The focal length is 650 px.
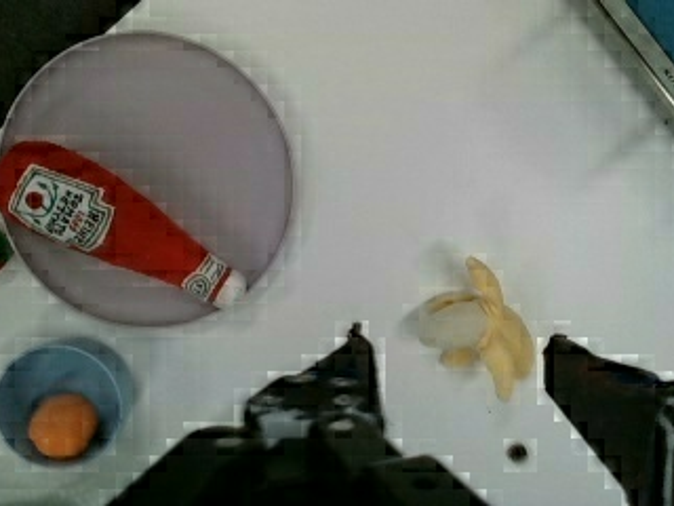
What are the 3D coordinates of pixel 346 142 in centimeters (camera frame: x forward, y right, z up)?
(58.4, 0.9, 10.0)

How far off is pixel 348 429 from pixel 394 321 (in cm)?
48.1

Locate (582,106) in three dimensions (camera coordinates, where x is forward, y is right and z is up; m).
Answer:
(0.587, 0.221, 0.132)

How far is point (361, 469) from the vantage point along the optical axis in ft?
0.300

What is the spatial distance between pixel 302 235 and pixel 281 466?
0.479 m

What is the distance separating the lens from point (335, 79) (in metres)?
0.582

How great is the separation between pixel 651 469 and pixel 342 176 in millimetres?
472

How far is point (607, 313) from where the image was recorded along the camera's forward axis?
58.7cm

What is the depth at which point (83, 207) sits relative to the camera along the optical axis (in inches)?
20.17

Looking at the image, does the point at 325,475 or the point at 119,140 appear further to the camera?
the point at 119,140

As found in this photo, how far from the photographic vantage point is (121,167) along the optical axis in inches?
22.44

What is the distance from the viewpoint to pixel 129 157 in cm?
57.2

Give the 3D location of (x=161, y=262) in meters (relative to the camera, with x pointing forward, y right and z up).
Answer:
(0.532, -0.144, -0.008)

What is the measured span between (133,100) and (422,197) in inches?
10.58

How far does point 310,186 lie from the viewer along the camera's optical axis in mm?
584

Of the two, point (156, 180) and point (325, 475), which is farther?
point (156, 180)

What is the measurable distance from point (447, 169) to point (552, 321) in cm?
16.6

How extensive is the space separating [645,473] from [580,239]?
0.486m

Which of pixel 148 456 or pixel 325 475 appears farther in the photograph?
pixel 148 456

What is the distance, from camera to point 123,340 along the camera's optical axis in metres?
0.583

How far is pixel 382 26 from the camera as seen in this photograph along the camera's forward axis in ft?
1.913
